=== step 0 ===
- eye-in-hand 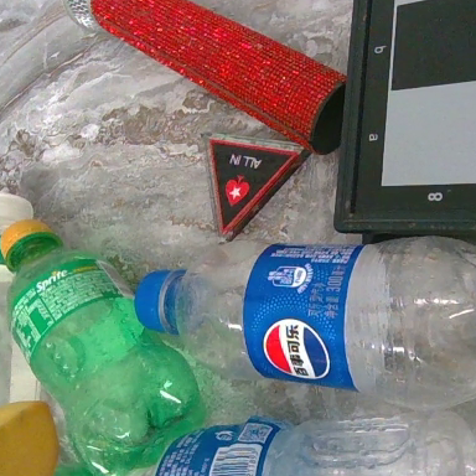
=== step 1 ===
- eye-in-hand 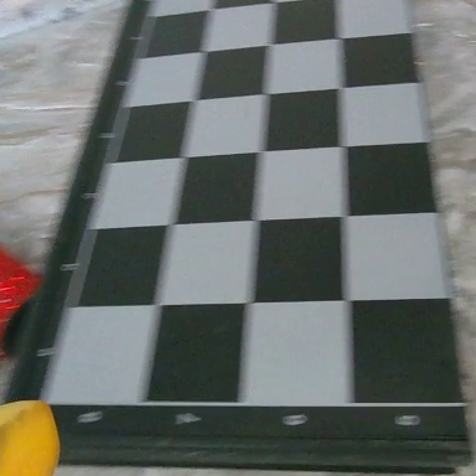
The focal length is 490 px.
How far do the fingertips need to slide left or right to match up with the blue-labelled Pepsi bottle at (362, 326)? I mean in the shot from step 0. Right: 0.023 m.
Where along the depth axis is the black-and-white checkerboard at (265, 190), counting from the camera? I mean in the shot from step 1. 0.225 m.
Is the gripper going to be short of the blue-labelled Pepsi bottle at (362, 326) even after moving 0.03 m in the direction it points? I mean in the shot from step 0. Yes.
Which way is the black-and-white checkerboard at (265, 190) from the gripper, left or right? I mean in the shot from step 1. Left.
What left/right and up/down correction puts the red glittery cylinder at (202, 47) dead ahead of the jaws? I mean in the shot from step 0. Left: 0.046 m, up: 0.055 m.
